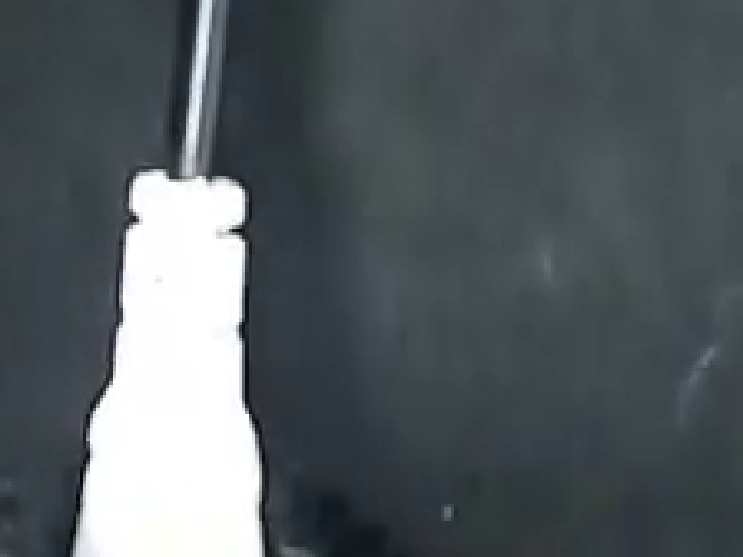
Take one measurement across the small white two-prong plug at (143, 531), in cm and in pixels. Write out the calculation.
Real size: about 1.5 cm
Endpoints: (74, 537), (262, 521)
Size in pixels = sqrt((262 - 74)^2 + (537 - 521)^2) = 189 px
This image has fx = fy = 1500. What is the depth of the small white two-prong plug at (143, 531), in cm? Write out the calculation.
Distance = focal length * real size / size in pixels = 1500 * 1.5 / 189 = 11.9 cm
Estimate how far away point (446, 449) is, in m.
0.127
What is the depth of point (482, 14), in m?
0.114
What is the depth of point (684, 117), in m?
0.116
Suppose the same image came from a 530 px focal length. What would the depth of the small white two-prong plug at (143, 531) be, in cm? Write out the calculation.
Distance = focal length * real size / size in pixels = 530 * 1.5 / 189 = 4.2 cm
